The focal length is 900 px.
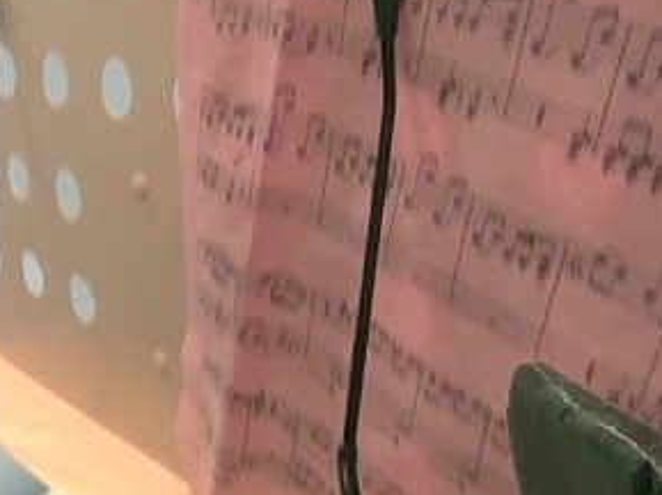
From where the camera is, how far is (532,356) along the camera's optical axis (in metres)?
0.191

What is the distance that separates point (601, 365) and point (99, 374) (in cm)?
22.8

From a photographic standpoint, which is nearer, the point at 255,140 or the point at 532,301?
the point at 532,301

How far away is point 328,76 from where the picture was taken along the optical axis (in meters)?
0.215

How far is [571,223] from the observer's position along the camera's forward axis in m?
0.177

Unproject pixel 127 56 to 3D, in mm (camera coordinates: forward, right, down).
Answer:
(289, -66, -62)

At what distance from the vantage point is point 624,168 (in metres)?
0.166

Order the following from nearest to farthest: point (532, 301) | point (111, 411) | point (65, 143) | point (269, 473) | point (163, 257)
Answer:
point (532, 301), point (269, 473), point (163, 257), point (65, 143), point (111, 411)

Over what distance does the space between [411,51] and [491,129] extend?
26 mm

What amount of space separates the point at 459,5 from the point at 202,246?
0.109 metres

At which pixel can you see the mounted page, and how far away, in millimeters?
[637, 170], 164 millimeters

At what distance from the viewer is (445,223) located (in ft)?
0.658

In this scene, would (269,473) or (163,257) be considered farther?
(163,257)

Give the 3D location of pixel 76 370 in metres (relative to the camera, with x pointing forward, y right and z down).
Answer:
(0.367, -0.106, 0.051)

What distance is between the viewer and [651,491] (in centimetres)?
9.5

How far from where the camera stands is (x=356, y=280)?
22.5cm

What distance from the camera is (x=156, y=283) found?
0.303m

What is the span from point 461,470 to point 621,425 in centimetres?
10.6
